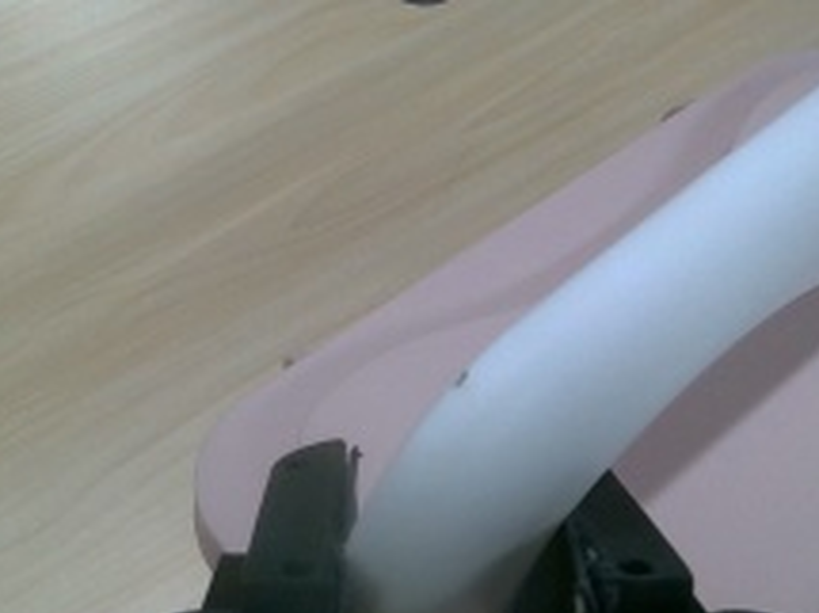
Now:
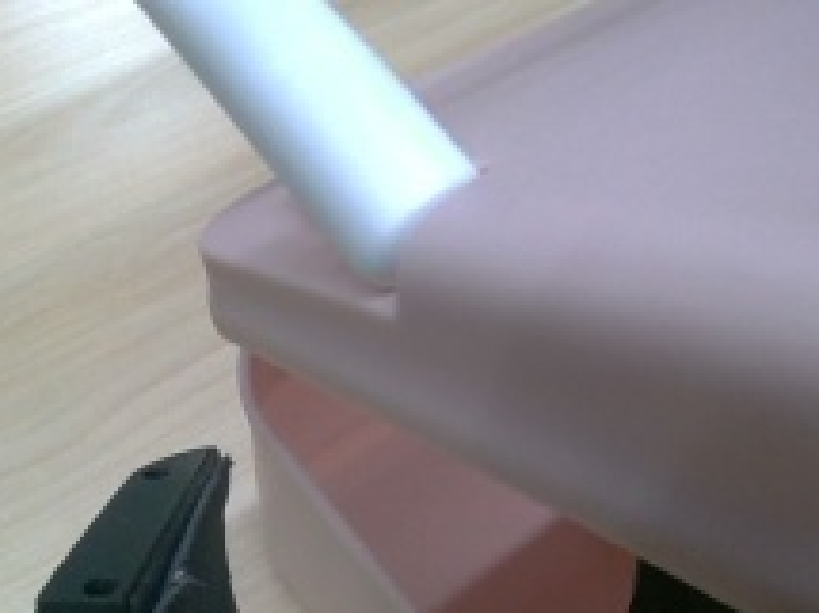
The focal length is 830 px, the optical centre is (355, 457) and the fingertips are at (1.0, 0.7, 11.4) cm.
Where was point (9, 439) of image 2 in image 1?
out of view
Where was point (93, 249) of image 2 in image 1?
[69, 315]
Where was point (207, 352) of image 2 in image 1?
[189, 417]
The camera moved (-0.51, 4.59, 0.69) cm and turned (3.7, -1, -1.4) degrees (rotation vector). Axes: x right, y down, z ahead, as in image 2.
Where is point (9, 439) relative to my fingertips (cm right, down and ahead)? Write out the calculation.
Match in image 1: out of view, so can't triangulate
Estimated depth ≈ 29.4 cm
Right of the camera = (x - centre x) * depth / focal length = (9 - 355) * 29.4 / 830 = -12.3 cm
Down from the camera = (y - centre y) * depth / focal length = (439 - 457) * 29.4 / 830 = -0.6 cm
Offset = (right, down, depth) - fingertips = (-12.3, -0.6, 29.4) - (1.0, 0.7, 11.4) = (-13.3, -1.3, 18.0) cm
Between the fingers? no
